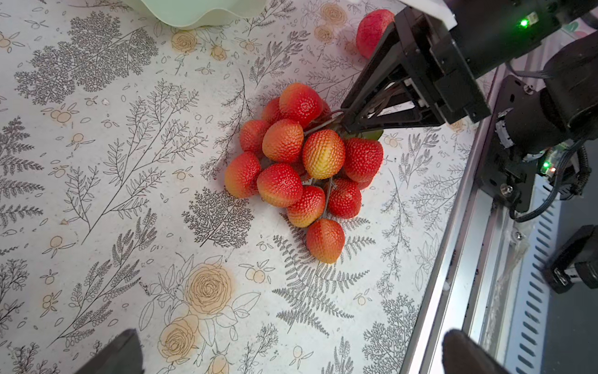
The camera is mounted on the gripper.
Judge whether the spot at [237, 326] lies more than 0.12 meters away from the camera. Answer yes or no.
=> Yes
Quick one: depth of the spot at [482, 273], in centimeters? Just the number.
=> 34.4
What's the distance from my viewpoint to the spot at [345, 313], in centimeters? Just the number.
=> 29.1
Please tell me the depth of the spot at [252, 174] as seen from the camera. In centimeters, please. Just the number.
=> 28.1
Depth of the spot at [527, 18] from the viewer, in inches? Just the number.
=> 6.7
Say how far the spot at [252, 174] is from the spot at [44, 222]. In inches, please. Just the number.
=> 6.8
